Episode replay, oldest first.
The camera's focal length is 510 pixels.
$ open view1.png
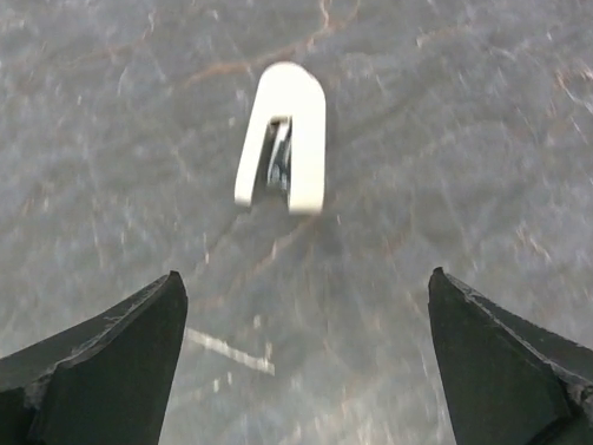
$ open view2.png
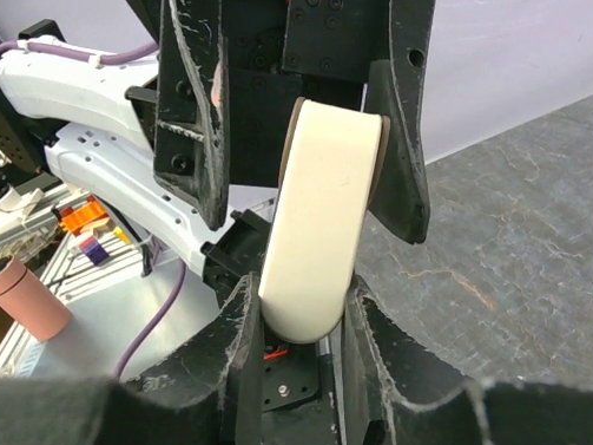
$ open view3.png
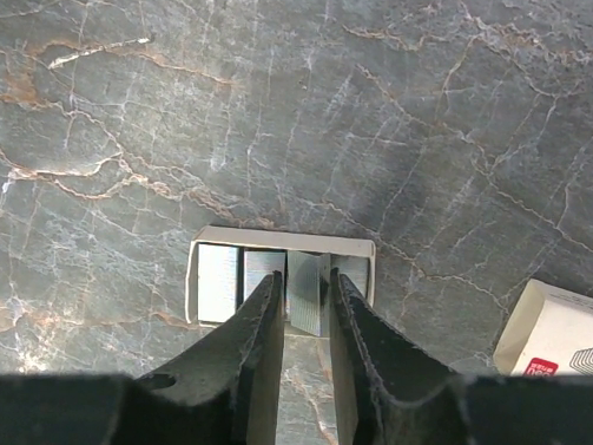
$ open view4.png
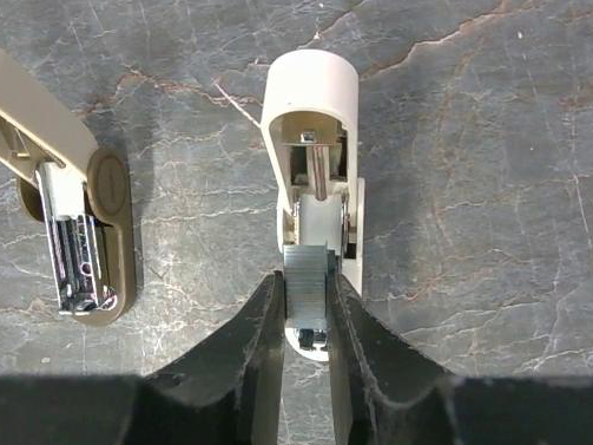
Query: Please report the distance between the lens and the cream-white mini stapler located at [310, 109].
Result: 0.108 meters or so.
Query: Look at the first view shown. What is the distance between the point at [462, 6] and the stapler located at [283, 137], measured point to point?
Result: ~0.131 meters
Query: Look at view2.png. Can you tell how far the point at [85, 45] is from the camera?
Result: Approximately 0.687 meters.
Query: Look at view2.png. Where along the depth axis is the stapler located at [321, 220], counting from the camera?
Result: I'd estimate 0.128 meters.
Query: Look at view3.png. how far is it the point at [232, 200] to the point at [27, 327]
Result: I get 0.094 meters.
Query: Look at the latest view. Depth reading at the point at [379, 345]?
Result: The point at [379, 345] sits about 0.091 meters away.
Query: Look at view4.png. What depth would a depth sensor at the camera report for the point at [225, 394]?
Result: The camera is 0.062 meters from the point at [225, 394].
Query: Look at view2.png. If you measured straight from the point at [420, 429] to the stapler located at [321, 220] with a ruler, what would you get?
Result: roughly 0.085 meters
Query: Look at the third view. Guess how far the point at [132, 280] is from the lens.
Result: Somewhere near 0.177 meters.
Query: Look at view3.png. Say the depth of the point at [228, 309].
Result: Close to 0.159 meters.
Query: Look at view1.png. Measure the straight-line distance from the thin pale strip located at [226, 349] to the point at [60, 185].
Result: roughly 0.113 meters
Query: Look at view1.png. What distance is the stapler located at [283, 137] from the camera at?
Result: It's roughly 0.240 meters from the lens.
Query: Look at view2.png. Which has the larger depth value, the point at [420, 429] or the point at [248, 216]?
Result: The point at [248, 216], it's more distant.
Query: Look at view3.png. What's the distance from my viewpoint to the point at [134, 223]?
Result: I'd say 0.171 meters.
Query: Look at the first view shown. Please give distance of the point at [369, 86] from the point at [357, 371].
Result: It comes to 0.145 meters.
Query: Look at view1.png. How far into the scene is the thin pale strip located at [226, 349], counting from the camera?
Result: Around 0.242 meters.
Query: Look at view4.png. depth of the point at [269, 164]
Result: Around 0.182 meters.
